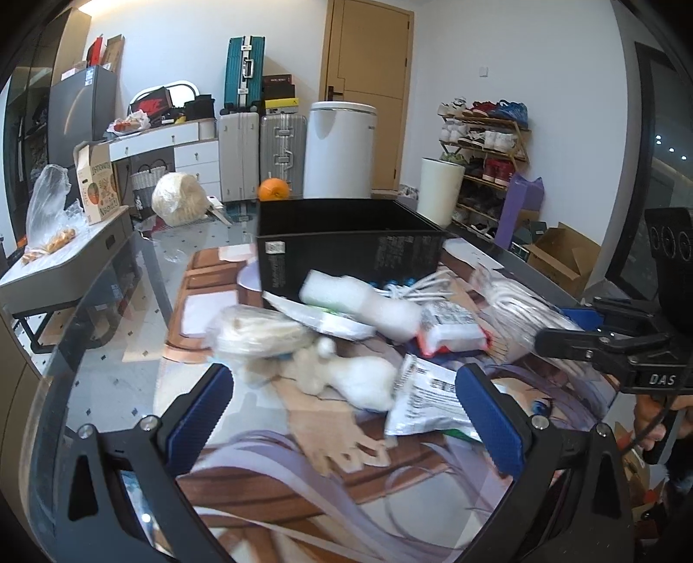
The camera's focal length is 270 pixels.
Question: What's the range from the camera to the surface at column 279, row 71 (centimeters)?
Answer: Around 168.4cm.

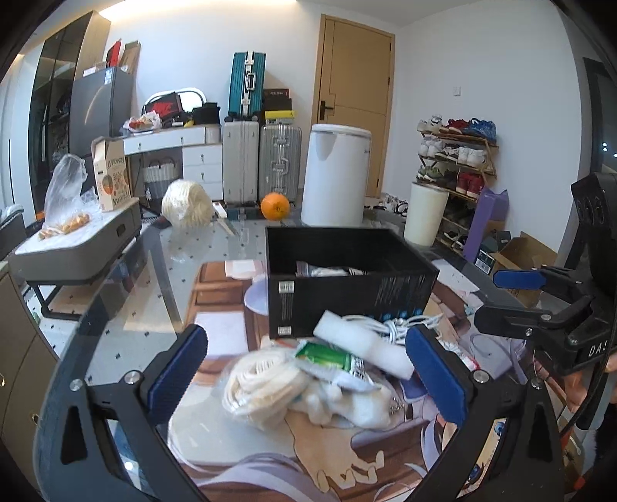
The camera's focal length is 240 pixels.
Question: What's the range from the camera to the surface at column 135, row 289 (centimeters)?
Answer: Around 26.7cm.

